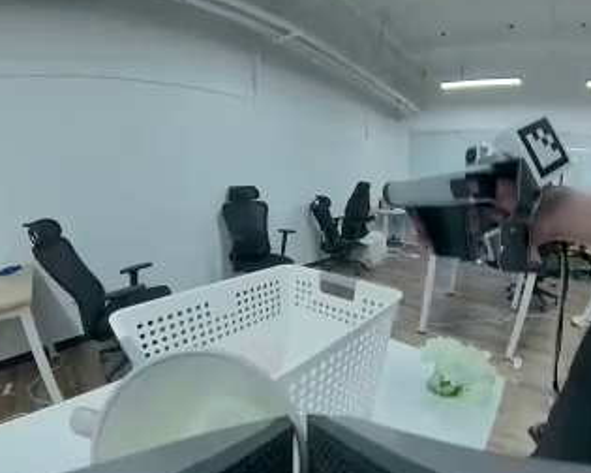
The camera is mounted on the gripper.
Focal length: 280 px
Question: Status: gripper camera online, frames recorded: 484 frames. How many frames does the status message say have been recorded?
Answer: The status message says 484 frames have been recorded.

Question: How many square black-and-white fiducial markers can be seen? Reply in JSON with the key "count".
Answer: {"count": 1}

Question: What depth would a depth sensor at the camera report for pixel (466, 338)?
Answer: 1.99 meters

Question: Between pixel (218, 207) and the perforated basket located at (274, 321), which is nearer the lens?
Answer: the perforated basket located at (274, 321)

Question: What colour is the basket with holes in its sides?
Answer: The basket is white.

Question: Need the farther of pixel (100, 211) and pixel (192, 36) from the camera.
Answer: pixel (192, 36)

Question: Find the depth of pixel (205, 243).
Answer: 2.80 meters

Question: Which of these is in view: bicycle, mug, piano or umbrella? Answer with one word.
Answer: Mug

